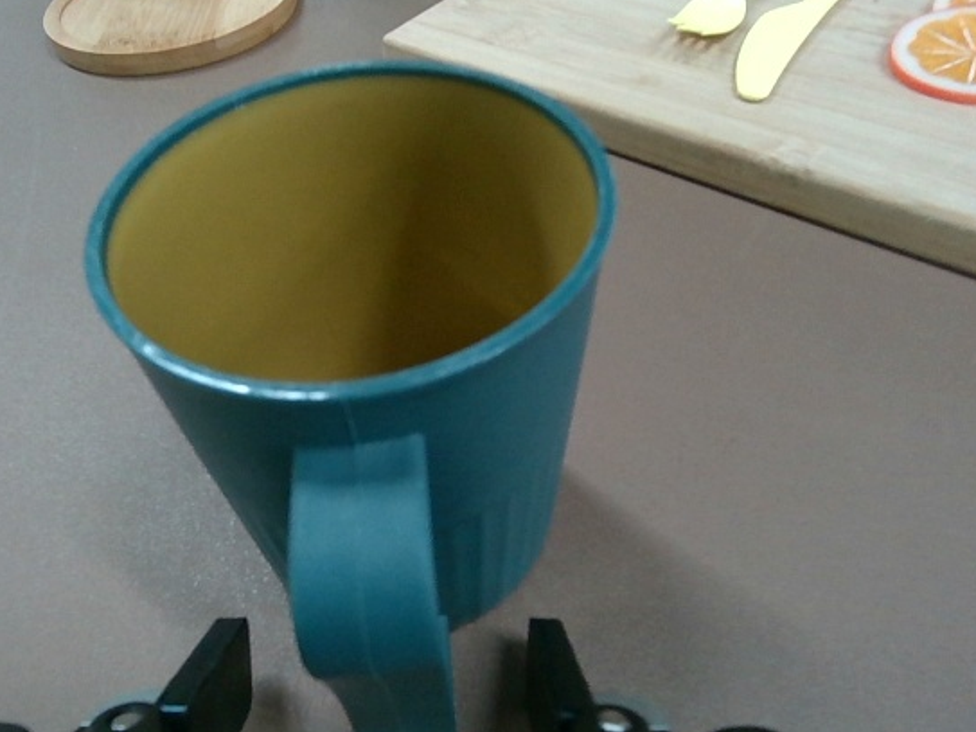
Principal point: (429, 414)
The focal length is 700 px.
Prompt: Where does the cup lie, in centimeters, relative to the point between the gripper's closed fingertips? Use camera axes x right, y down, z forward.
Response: (-1.0, -9.7, -0.5)

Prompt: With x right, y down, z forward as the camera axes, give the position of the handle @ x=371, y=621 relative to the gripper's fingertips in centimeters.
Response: (0.3, -3.7, -7.9)

